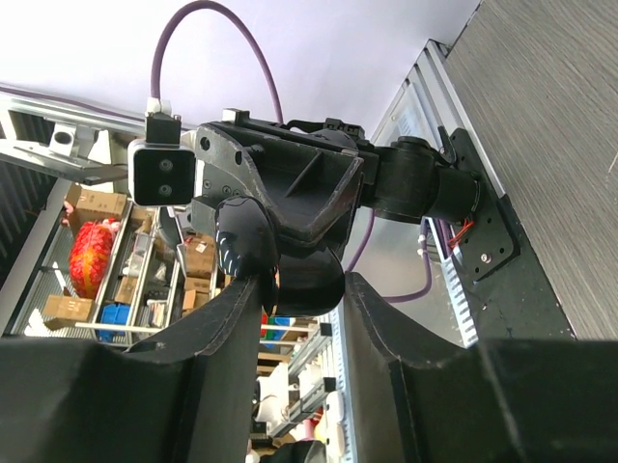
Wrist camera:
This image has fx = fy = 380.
Between the surface at (289, 203) and the surface at (226, 247), the lens is nearest to the surface at (226, 247).
How much farther the surface at (106, 226) is than the surface at (408, 29) from the camera: 321 cm.
The surface at (253, 328) lies at roughly 12 cm from the camera.
Relative to the camera, the surface at (348, 94) sits at a depth of 69 cm.
From the viewpoint of this photo, the surface at (199, 108) is 69 cm away.
A string stretched from the surface at (408, 29) to the surface at (226, 247) would measure 60 cm.
